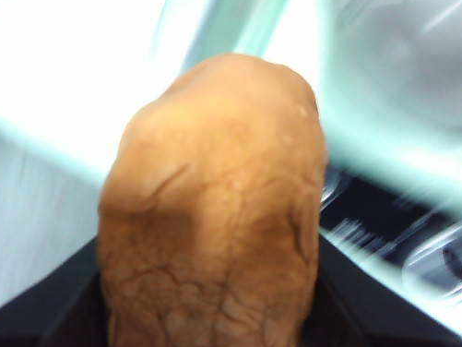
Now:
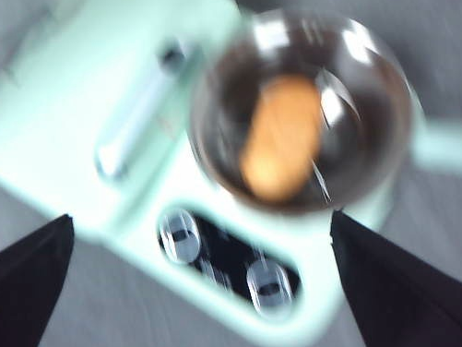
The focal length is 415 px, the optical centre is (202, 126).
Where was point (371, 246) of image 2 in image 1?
on the gripper
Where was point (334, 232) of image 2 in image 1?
on the gripper
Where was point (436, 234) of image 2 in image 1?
out of view
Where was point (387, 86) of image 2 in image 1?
out of view
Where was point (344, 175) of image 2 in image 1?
out of view
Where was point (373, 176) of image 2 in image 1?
out of view
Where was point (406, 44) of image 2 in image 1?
out of view
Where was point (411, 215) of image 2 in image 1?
out of view
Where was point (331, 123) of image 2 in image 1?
out of view
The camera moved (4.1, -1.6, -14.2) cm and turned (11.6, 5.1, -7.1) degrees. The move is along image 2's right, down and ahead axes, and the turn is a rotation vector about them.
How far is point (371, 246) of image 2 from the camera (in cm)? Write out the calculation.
In image 1: it moves with the camera, so can't triangulate
Depth by eye ≈ 9.8 cm
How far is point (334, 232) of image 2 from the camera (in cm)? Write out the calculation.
In image 1: it moves with the camera, so can't triangulate
Depth by eye ≈ 11.9 cm
